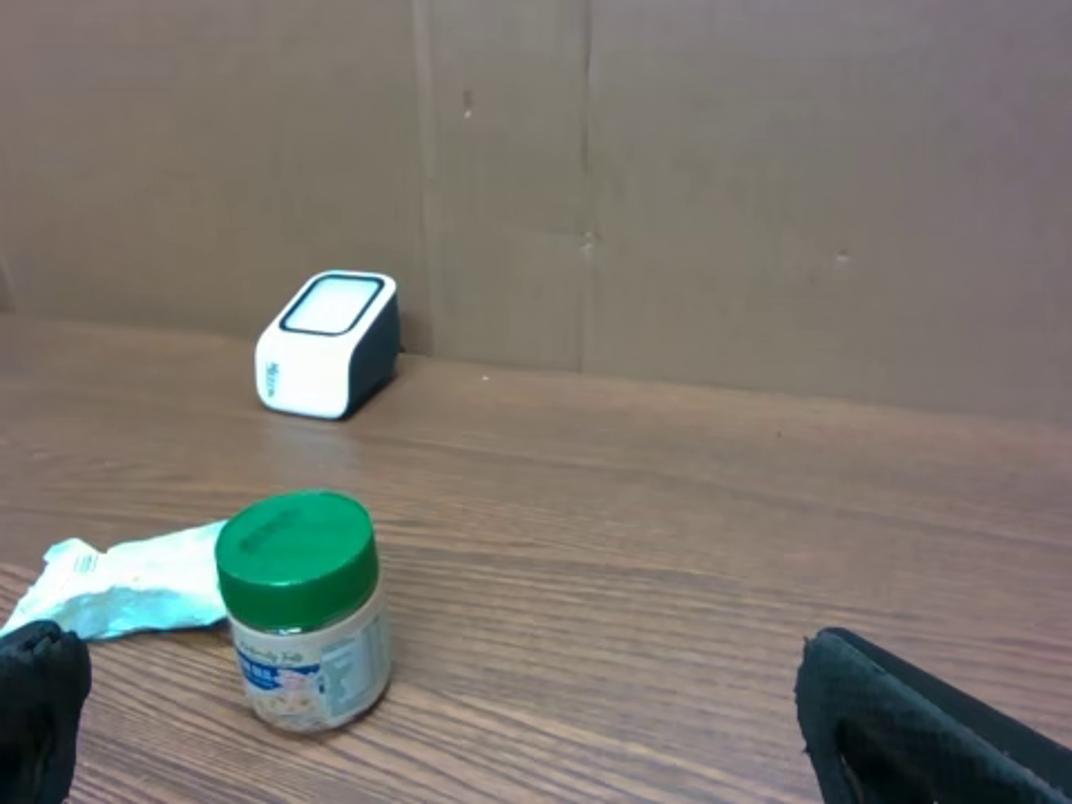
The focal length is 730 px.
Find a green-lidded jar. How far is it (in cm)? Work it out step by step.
Location: (295, 550)
Edges: (285, 494), (326, 727)
Size in the image = √((326 - 285)² + (727 - 494)²) = 237 px
True size ≈ 10.0 cm
Distance from the camera = focal length · true size / size in the image = 730 · 10.0 / 237 = 30.8 cm
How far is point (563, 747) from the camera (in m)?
0.299
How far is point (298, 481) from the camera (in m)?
0.504
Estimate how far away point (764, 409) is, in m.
0.564
